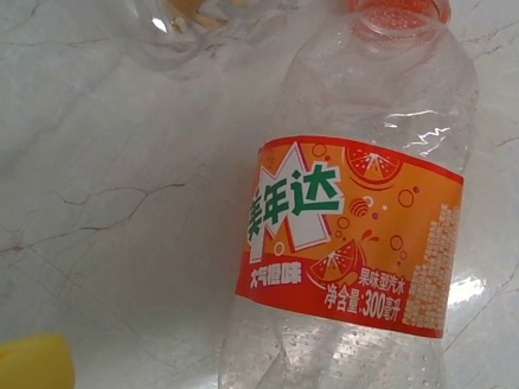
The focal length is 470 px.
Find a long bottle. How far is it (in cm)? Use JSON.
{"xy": [332, 369], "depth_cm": 10.6}
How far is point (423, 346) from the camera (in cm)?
11.0
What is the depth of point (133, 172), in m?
0.144
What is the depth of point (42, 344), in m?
0.083
